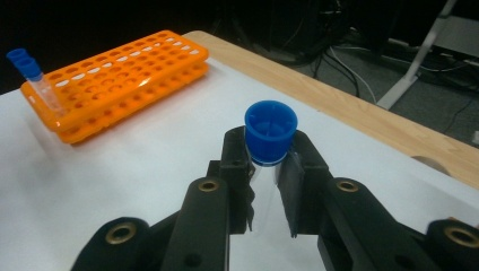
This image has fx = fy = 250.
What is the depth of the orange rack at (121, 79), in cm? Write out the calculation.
True size ≈ 23.7 cm
Opposite edges: (40, 117), (207, 53)
Apparent size = sqrt((207 - 40)^2 + (117 - 53)^2) = 179 px
Distance = focal length * true size / apparent size = 250 * 23.7 / 179 = 33.1 cm
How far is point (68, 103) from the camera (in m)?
0.304
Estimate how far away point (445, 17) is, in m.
1.188
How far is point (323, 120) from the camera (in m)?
0.344
